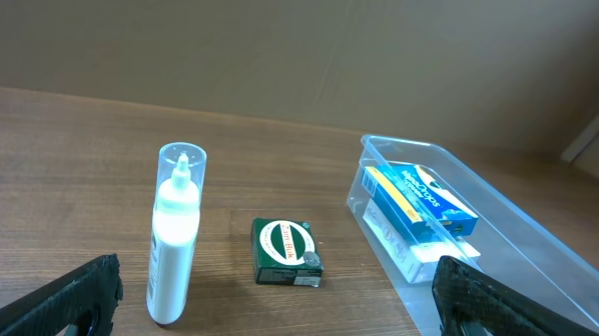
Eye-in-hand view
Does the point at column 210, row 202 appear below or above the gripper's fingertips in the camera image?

In the camera image, the point at column 210, row 202 is above the gripper's fingertips.

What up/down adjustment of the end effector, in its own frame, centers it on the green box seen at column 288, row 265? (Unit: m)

Move 0.149 m down.

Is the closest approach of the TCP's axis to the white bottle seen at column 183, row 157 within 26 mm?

No

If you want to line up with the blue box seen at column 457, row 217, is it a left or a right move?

Right.

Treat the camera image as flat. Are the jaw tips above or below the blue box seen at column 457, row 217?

The jaw tips appear below the blue box seen at column 457, row 217 in the camera image.

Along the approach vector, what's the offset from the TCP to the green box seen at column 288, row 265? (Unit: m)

0.154 m in the pointing direction.

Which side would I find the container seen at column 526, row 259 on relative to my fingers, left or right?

right

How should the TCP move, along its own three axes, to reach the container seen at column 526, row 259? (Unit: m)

Go 0.246 m right, 0.161 m down and 0.172 m forward.

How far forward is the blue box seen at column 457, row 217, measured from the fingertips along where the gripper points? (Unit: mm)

I'd say 204 mm.

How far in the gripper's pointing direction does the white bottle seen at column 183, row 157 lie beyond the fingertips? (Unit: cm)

Approx. 11.1 cm.

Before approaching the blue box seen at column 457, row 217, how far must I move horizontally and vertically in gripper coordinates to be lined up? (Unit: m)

The sideways and vertical offset from the gripper's axis to the blue box seen at column 457, row 217 is 0.186 m right and 0.133 m down.

